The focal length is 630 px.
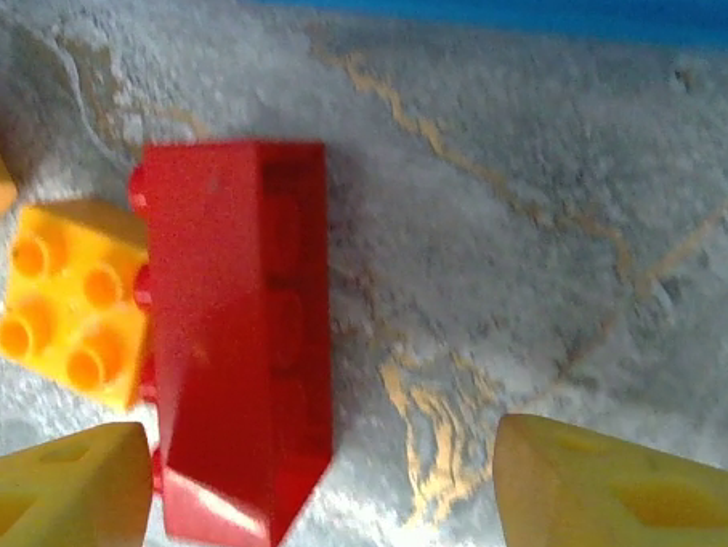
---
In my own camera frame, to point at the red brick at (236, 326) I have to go up.
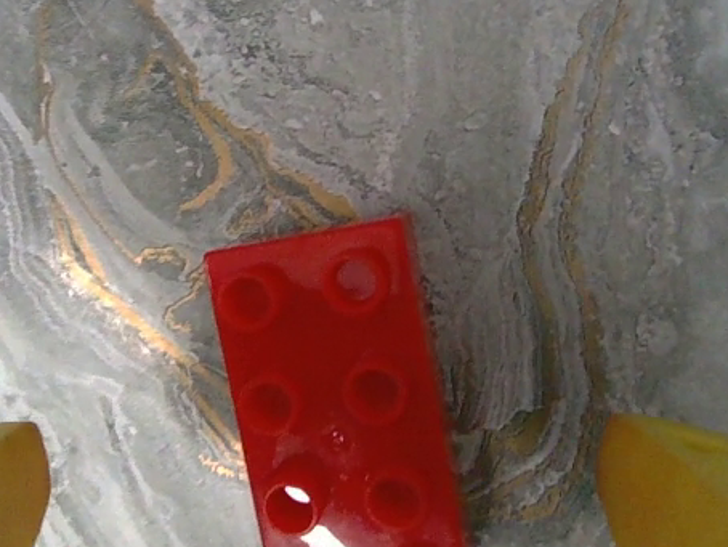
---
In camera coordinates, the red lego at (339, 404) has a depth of 94 mm.
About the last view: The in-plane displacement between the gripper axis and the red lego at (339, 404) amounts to 2 mm to the right and 5 mm up.
